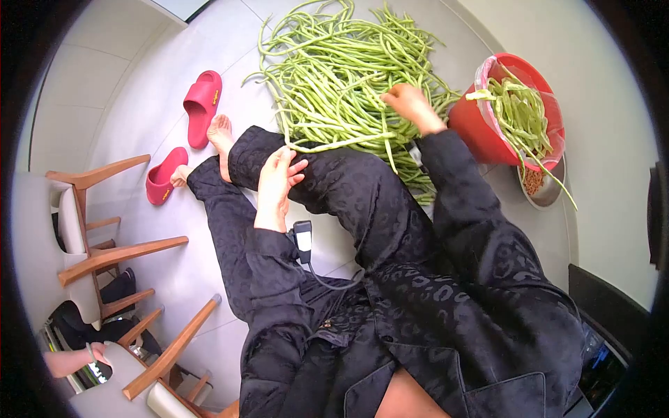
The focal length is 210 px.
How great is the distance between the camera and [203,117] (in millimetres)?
520

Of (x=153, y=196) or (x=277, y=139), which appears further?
(x=153, y=196)

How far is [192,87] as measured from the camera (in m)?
0.48

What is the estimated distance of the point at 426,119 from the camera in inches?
11.93

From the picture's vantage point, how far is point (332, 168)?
371mm

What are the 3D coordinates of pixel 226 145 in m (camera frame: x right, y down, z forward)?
(-0.300, -0.190, 0.496)

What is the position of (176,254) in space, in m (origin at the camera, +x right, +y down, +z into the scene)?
(-0.637, 0.152, 0.657)

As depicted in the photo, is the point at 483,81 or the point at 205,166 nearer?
the point at 483,81

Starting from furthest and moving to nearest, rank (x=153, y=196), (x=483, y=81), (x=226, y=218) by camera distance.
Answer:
(x=153, y=196)
(x=226, y=218)
(x=483, y=81)

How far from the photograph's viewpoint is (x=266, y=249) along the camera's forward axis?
306 millimetres

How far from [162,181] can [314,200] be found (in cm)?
63.4

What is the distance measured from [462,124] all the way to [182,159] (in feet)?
2.81

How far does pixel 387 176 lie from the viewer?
0.36 m

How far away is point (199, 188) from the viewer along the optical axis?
51.9 centimetres

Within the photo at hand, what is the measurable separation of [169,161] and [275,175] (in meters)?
0.58

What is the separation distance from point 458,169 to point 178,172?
0.73 metres

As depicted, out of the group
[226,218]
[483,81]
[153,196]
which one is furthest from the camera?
[153,196]

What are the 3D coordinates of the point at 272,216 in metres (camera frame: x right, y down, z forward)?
(-0.101, 0.001, 0.321)

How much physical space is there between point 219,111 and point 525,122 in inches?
32.38

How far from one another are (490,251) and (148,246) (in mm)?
866

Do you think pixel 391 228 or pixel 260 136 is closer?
pixel 391 228

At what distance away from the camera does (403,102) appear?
0.33 metres

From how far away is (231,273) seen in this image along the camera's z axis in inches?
17.59
